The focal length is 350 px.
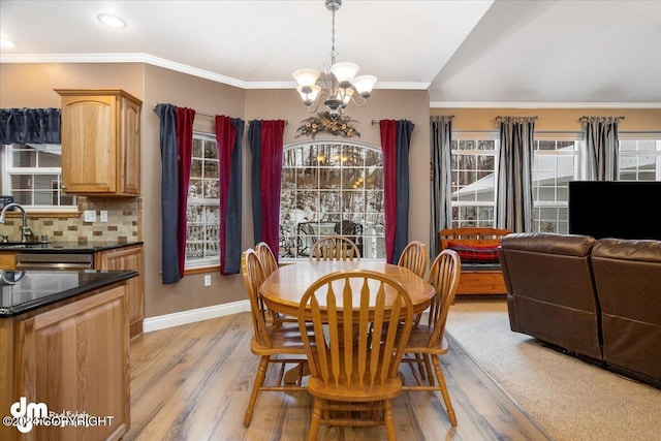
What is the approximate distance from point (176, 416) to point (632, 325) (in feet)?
9.60

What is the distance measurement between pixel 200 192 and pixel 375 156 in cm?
218

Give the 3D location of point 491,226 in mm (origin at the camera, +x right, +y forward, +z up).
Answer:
(2468, 5340, -95)

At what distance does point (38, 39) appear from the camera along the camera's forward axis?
3.32m

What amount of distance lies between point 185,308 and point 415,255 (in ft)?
8.33

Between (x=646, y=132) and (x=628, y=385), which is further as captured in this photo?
(x=646, y=132)

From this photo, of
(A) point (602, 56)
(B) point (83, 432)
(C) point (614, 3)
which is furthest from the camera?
(A) point (602, 56)

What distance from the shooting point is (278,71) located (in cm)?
395

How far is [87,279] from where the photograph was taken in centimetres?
150

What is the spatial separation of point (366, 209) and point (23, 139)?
3771 mm

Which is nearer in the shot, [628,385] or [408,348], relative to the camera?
[408,348]

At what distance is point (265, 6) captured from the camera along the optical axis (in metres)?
2.78

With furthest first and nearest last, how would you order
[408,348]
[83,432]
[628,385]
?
[628,385] → [408,348] → [83,432]

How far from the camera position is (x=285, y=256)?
14.9 ft

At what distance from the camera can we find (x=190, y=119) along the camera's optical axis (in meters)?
3.67

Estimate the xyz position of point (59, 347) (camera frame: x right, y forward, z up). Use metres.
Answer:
(-0.99, 1.28, -0.47)

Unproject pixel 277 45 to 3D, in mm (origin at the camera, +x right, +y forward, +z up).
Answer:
(-520, 3400, 1708)

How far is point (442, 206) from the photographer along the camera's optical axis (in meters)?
5.10

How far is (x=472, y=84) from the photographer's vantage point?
4867mm

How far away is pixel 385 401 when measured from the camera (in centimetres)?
154

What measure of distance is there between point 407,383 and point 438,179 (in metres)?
3.40

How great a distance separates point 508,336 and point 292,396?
2.17 meters

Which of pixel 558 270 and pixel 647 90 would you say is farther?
pixel 647 90
